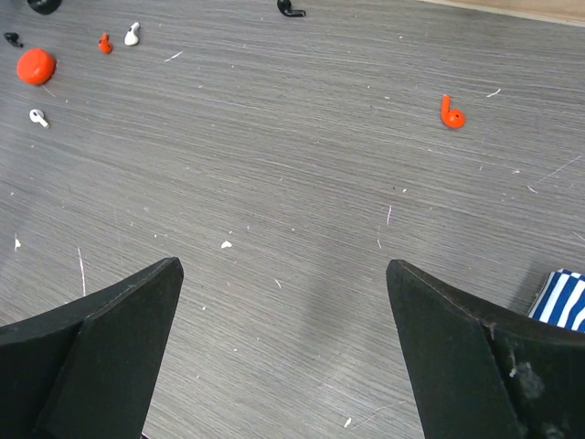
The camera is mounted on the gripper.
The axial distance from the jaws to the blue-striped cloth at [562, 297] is 0.027 m.
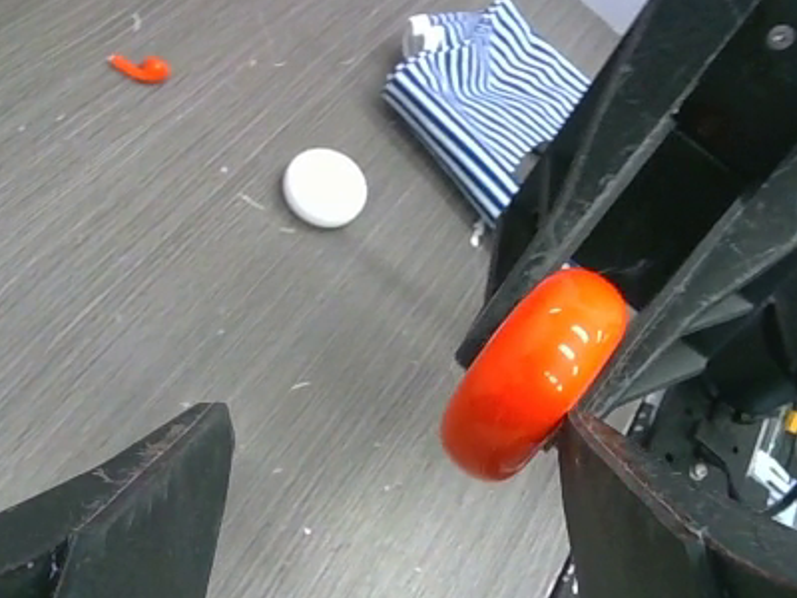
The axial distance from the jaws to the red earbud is 0.323 m.
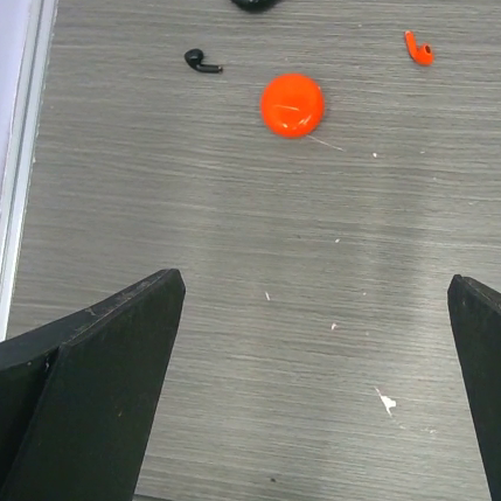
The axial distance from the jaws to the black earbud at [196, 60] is 0.260 m.
